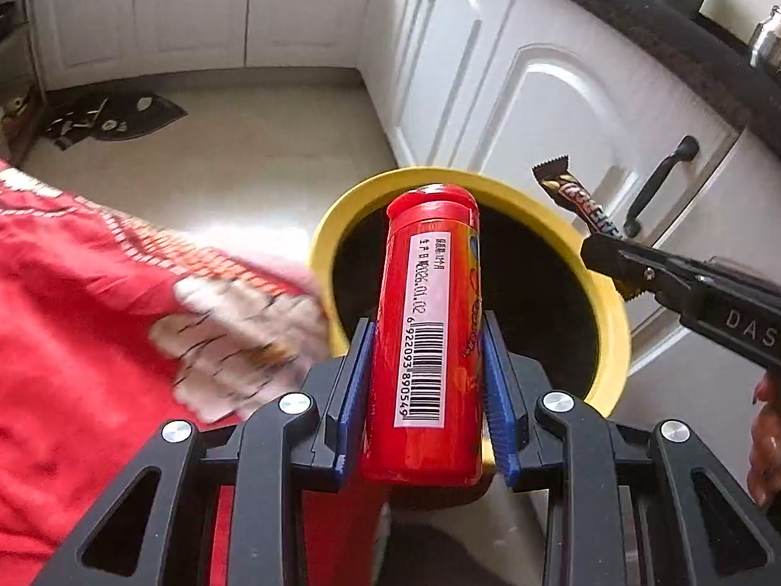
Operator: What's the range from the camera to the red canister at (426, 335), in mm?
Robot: 97 mm
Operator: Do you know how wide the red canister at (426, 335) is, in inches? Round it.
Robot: 1 in
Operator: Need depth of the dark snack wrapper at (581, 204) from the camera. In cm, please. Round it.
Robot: 18 cm
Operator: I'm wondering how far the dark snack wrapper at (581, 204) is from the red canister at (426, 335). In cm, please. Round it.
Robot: 12 cm
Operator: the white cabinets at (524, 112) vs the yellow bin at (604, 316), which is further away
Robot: the white cabinets
